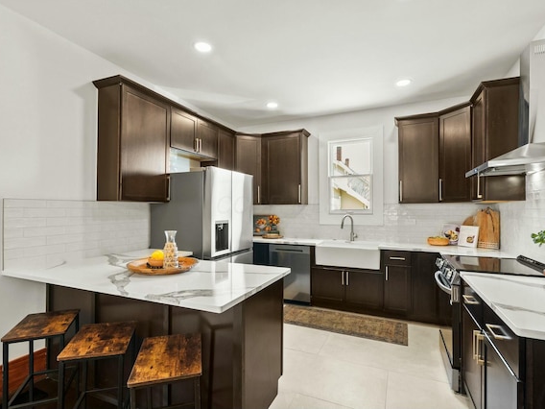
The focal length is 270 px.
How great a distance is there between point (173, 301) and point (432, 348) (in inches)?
100

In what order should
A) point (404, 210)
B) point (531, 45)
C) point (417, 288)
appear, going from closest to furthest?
point (531, 45)
point (417, 288)
point (404, 210)

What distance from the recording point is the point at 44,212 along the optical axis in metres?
2.28

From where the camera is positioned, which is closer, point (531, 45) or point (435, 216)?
point (531, 45)

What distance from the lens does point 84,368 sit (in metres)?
1.77

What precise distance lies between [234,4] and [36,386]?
126 inches

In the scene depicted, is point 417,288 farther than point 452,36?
Yes

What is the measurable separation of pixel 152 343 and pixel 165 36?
2374 millimetres

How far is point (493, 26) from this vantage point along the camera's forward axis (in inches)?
85.6

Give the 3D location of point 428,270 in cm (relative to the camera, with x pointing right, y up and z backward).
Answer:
(180, -76, -313)

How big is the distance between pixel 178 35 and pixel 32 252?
2.12 m

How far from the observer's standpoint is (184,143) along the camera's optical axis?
3303mm

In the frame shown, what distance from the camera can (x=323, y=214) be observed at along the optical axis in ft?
14.0

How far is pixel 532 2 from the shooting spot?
1.92 m

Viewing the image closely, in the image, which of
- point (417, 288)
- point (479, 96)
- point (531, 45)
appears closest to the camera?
point (531, 45)

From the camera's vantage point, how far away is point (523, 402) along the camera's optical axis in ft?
3.47

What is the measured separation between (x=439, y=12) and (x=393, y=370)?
286 cm

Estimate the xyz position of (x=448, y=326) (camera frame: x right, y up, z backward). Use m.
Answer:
(1.99, -1.38, -3.06)

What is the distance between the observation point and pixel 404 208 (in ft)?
12.4

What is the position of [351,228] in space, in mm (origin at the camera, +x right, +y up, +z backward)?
(1160, -357, -3996)

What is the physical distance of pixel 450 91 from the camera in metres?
3.38

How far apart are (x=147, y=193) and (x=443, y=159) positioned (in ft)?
11.2
